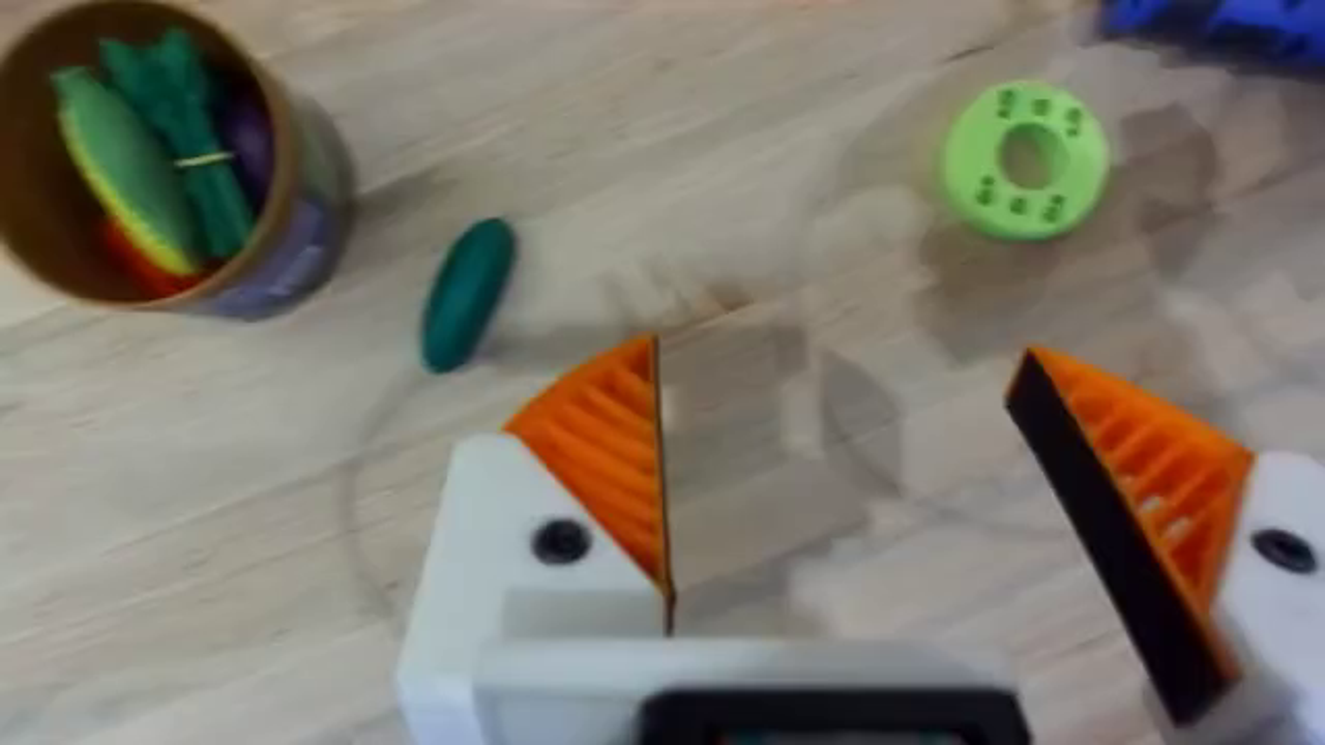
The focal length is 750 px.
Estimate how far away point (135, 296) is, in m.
0.383
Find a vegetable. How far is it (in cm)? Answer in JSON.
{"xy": [470, 292], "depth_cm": 40.6}
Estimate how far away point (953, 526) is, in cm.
43.3
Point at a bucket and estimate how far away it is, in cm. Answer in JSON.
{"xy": [280, 230], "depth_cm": 36.4}
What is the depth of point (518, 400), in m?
0.441
